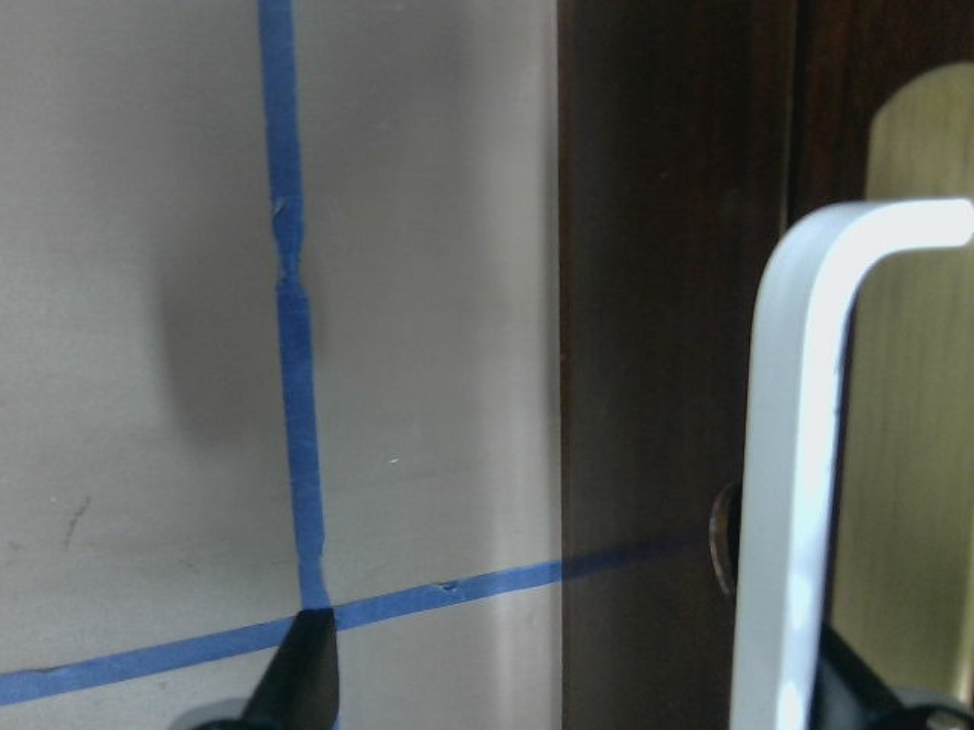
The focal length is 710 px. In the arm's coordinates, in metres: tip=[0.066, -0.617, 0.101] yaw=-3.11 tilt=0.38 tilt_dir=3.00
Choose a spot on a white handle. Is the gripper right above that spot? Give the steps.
White handle: pixel (792, 457)
Spot straight below the gripper: (417, 477)
Gap right in the image ≈ 0.032 m
Gap up in the image ≈ 0.045 m
Image right, in the arm's axes = (cos(yaw), sin(yaw)) = (cos(-3.11), sin(-3.11)) = (-1.000, -0.032)
Image up, in the arm's axes = (-sin(yaw), cos(yaw)) = (0.032, -1.000)
Move = gap right * image right + gap up * image up = 0.032 * (-1.000, -0.032) + 0.045 * (0.032, -1.000) = (-0.031, -0.046) m
Target = tip + move = (0.066, -0.617) + (-0.031, -0.046) = (0.035, -0.663) m
Length of the move = sqrt((-0.031)^2 + (-0.046)^2) = 0.055 m
Lined up (within 0.02 m)? 0.055 >= 0.02, so no
